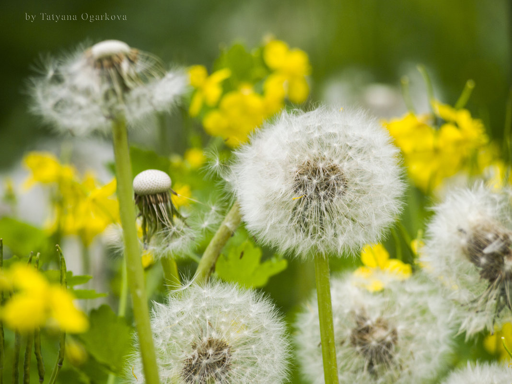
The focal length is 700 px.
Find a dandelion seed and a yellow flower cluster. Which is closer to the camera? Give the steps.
Dandelion seed: at (319, 182), depth ~ 17.6 cm
Yellow flower cluster: at (246, 96), depth ~ 24.6 cm
Compare the depths: 17.6 < 24.6
Closer: dandelion seed
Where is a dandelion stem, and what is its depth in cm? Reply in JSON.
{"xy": [217, 245], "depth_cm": 17.6}
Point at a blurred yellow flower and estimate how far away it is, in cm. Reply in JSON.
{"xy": [439, 145], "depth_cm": 25.8}
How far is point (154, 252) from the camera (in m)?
0.180
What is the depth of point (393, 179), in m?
0.177
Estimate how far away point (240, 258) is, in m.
0.185
